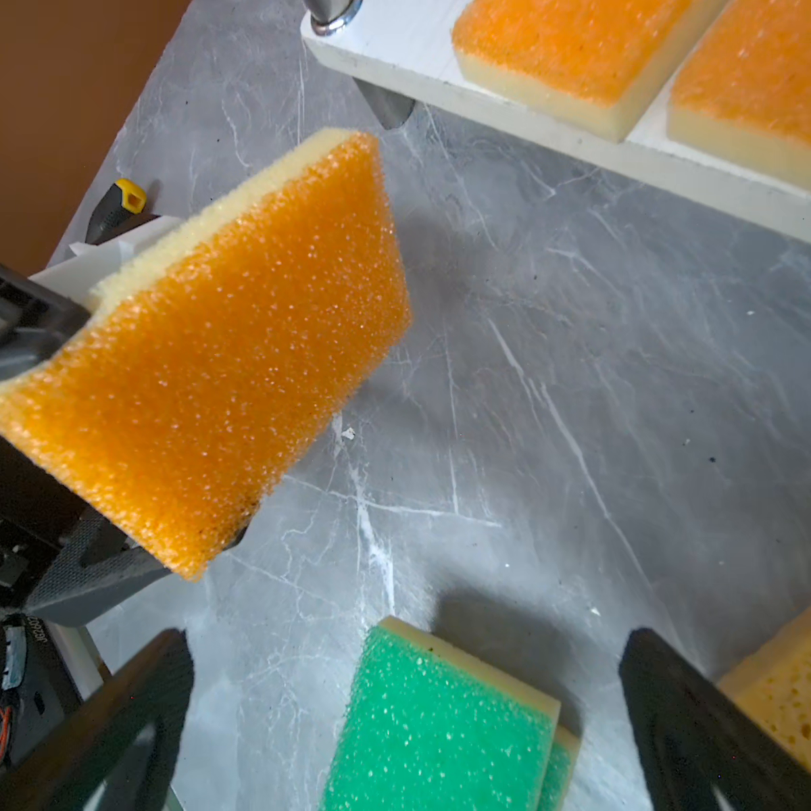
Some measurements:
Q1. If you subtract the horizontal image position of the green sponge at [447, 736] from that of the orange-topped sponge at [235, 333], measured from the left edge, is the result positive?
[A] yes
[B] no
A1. B

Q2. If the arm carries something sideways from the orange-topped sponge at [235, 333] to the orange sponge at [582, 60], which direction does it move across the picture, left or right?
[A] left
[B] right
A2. B

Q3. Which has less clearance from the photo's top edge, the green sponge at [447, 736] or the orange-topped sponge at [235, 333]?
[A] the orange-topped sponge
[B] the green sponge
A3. A

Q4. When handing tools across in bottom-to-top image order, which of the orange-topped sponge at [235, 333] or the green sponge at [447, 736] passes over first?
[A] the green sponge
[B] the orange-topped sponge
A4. A

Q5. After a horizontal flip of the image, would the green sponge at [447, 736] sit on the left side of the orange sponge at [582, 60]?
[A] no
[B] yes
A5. A

